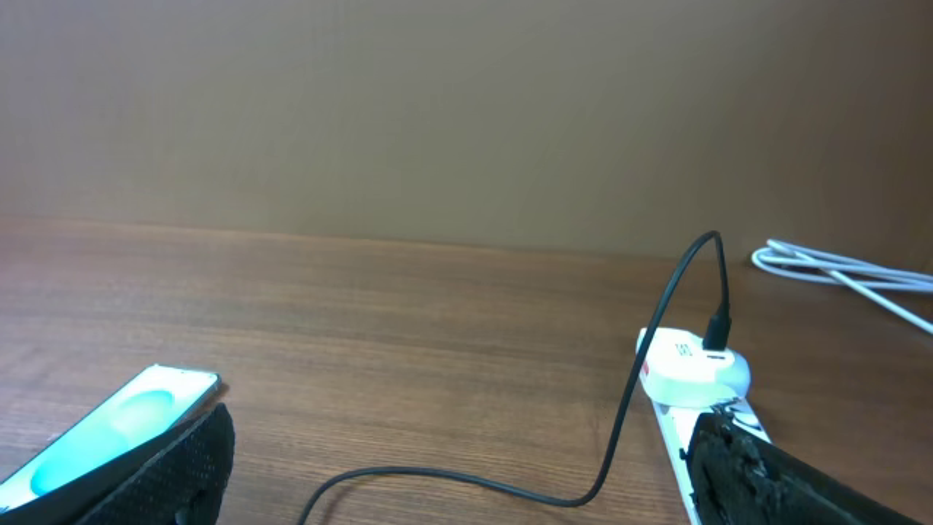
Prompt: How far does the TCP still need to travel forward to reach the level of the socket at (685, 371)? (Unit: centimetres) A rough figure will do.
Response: 19

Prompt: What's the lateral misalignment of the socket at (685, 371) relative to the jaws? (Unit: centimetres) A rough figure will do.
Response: 15 right

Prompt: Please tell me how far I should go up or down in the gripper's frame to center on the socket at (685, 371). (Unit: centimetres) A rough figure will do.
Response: 13 down

